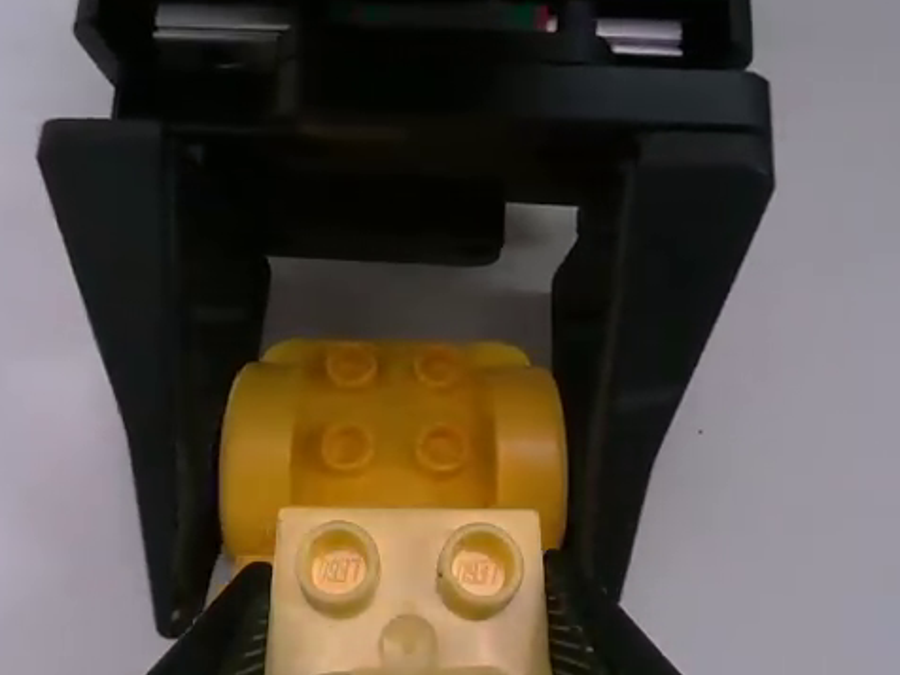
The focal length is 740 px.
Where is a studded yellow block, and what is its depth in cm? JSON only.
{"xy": [433, 426], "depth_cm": 12.6}
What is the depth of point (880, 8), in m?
0.237
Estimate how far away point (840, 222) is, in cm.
18.7
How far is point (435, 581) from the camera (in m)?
0.089
